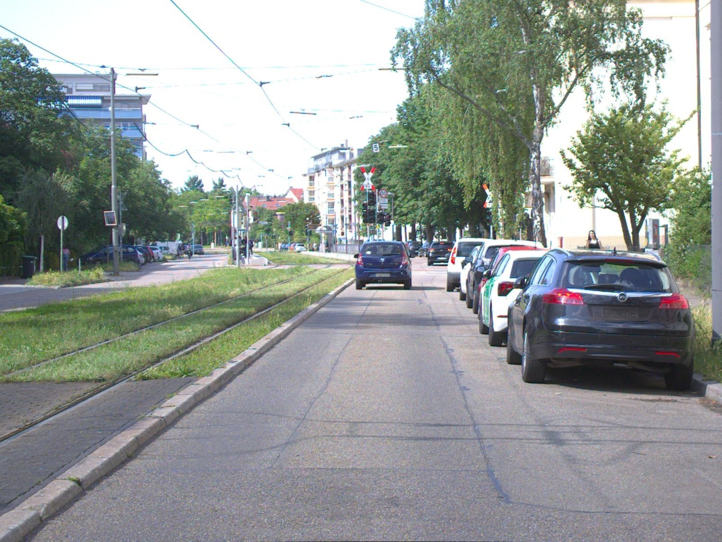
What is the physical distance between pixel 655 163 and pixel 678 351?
154ft

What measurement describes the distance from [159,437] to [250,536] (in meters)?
3.70

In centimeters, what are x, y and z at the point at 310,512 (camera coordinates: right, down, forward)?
(-29, 137, 880)

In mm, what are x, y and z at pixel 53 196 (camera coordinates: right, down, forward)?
(-15841, -3794, 79757)

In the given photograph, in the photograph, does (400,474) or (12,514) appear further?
(400,474)

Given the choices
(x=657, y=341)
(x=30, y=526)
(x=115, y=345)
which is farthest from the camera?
(x=115, y=345)

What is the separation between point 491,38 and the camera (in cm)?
4381

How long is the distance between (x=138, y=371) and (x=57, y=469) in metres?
7.38

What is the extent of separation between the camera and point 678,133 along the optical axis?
200ft

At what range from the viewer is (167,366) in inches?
658

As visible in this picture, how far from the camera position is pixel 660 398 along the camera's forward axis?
50.5ft

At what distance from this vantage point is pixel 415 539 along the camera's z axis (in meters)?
8.07

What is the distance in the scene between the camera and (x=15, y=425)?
41.4 feet

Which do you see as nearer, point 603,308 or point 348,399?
point 348,399

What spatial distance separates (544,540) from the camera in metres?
8.07

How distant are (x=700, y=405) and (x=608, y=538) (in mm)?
7237

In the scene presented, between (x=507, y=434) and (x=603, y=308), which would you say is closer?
(x=507, y=434)

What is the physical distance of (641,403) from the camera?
14874mm

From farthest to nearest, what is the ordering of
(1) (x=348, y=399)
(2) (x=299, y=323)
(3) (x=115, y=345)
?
(2) (x=299, y=323), (3) (x=115, y=345), (1) (x=348, y=399)

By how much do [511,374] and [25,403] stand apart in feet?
19.0

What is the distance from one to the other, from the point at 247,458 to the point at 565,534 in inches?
128

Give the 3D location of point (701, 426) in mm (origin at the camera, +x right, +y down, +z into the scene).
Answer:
(2911, 1319, 13202)

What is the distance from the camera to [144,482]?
32.4ft
